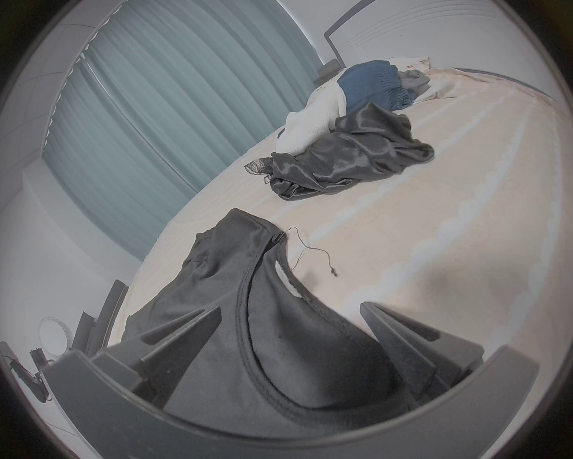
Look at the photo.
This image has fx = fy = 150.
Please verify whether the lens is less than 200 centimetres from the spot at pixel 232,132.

yes

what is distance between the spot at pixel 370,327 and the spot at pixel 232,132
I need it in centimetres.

155.3

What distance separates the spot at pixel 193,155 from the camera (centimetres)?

124.1

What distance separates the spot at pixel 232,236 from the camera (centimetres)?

21.4

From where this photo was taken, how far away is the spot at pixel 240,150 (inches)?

51.7

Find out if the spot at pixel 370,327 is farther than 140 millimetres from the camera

no

